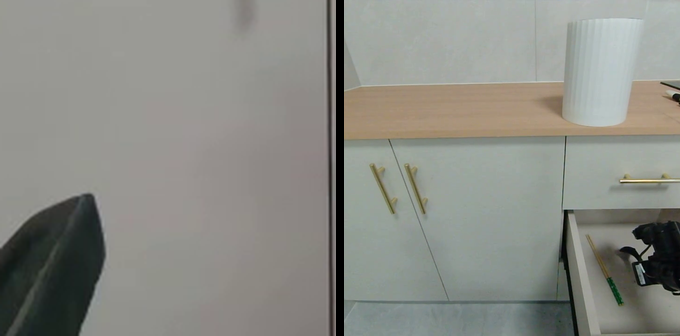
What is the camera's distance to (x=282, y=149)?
596 mm

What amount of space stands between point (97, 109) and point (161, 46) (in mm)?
80

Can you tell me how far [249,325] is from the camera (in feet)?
2.380

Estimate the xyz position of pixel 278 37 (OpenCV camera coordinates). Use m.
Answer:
(0.081, -0.094, 0.542)

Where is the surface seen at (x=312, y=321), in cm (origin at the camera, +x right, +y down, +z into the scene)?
(14.1, 15.1, 70.6)

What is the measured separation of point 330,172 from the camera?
1.973 ft

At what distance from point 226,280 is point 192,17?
261 millimetres

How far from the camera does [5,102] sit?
62.6cm

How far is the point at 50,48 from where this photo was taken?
0.588 meters

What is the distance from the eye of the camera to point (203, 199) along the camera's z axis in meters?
0.641

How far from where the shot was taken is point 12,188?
0.676m

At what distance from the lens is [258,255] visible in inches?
26.30

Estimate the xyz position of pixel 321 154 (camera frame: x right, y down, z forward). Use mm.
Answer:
(124, -11, 591)

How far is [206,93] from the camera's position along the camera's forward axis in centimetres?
58.2
